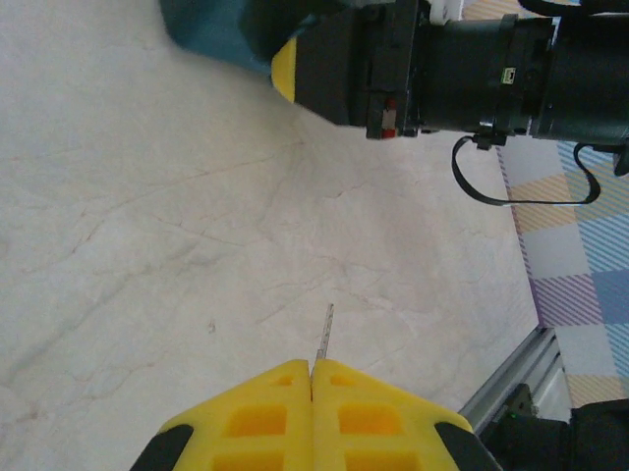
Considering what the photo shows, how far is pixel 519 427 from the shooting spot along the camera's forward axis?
0.426 metres

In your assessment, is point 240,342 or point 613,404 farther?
point 613,404

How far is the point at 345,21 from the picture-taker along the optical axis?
198mm

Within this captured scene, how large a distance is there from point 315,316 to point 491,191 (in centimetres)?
44.1

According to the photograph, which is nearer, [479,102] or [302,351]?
[479,102]

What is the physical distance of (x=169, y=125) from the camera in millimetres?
227

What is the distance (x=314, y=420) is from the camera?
6.5cm

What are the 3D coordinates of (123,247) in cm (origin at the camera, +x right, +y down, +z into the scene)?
(-9.4, 0.6, 19.5)

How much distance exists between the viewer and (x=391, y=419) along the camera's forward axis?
7.0cm

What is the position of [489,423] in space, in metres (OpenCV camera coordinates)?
(0.205, 0.212, 0.434)

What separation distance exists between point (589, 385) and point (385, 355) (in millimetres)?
559

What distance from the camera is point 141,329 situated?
0.635ft

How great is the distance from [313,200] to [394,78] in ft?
0.447

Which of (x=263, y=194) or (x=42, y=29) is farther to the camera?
(x=263, y=194)

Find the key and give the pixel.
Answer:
[324,334]

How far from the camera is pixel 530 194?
27.19 inches

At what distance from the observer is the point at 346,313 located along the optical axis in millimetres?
304

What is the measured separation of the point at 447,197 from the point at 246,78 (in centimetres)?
30.3
